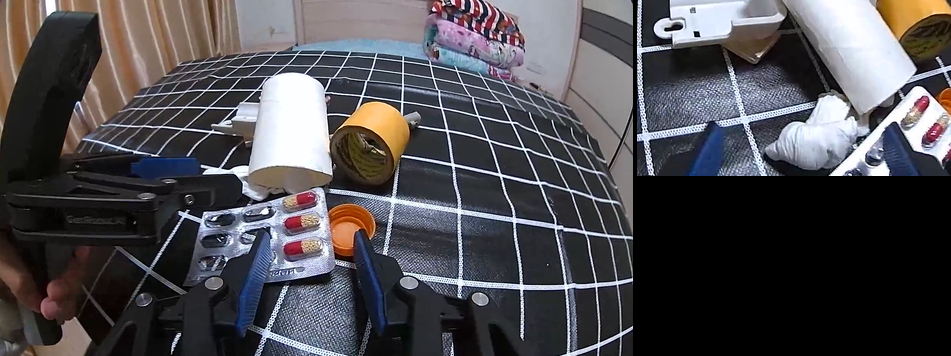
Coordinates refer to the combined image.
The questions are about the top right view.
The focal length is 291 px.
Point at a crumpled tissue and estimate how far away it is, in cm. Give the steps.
Position in the image: (819, 142)
Edge pixels: (800, 121), (842, 160)
Size in pixels = √((842 − 800)² + (160 − 121)²) = 57 px
Real size ≈ 2.4 cm
Depth = focal length × real size / size in pixels = 291 × 2.4 / 57 = 12.3 cm
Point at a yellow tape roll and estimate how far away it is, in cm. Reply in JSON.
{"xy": [919, 15], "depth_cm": 15.8}
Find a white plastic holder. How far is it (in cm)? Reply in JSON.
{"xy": [720, 10], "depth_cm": 16.6}
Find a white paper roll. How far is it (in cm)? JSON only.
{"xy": [833, 24], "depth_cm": 13.5}
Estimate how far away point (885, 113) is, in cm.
15.7
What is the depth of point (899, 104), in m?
0.15
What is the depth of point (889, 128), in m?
0.11
